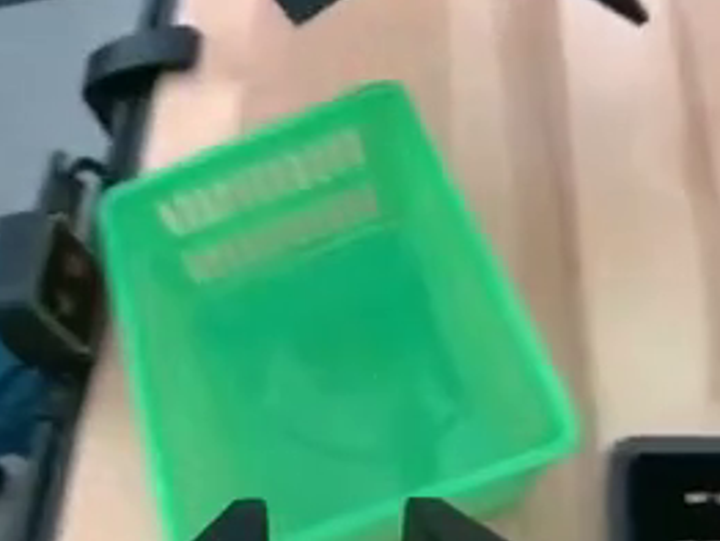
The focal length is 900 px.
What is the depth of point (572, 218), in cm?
31.5
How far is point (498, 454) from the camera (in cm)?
27.7
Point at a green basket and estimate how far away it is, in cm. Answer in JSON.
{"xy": [344, 380], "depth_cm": 30.8}
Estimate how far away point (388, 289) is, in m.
0.32
